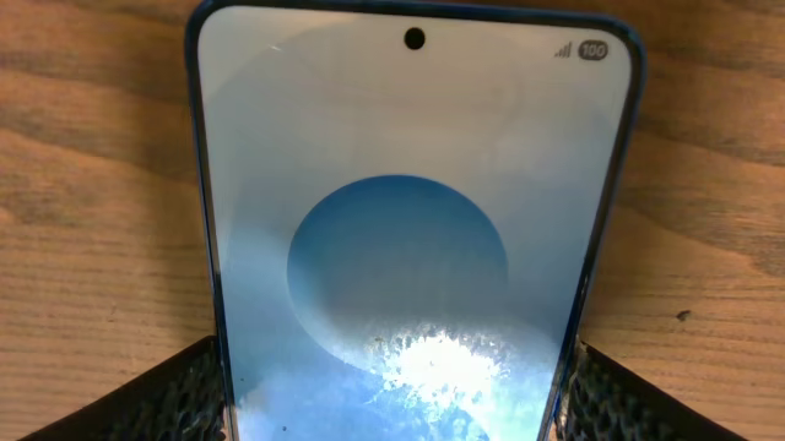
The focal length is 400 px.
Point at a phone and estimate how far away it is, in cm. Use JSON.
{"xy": [412, 124], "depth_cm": 6.8}
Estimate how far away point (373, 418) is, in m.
0.092
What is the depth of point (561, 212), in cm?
7.3
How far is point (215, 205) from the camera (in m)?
0.074
